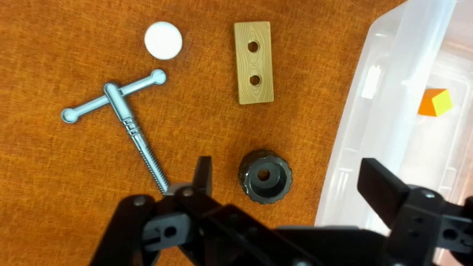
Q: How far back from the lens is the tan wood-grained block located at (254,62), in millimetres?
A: 288 mm
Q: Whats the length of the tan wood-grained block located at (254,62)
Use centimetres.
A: 8.4 cm
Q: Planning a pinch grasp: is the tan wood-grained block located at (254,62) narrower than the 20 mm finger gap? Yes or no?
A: no
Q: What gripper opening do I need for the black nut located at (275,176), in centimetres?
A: 5.8 cm
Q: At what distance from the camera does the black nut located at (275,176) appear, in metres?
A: 0.314 m
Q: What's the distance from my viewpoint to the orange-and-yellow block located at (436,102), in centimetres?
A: 31.1 cm
